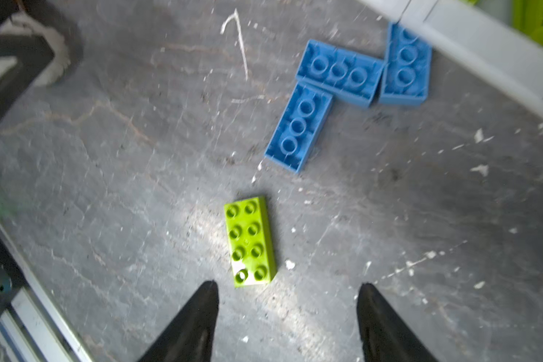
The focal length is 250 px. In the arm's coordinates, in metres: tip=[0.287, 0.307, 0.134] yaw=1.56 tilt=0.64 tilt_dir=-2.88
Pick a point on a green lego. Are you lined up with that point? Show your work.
Green lego: at (246, 213)
Going straight down, the gripper lands at: (312, 238)
Offset right in the picture ≈ -0.051 m
Offset up in the picture ≈ 0.020 m
Picture right, in the arm's axes = (cos(yaw), sin(yaw)) = (cos(1.56), sin(1.56)) = (0.011, 1.000)
Picture up, in the arm's axes = (-sin(yaw), cos(yaw)) = (-1.000, 0.011)
Move = offset right * picture right + offset up * picture up = -0.051 * (0.011, 1.000) + 0.020 * (-1.000, 0.011) = (-0.021, -0.051) m
Goal = tip + move = (0.287, 0.307) + (-0.021, -0.051) = (0.266, 0.256) m
Length of the move = sqrt((-0.021)^2 + (-0.051)^2) = 0.055 m
Lined up (within 0.02 m)? 0.055 >= 0.02, so no
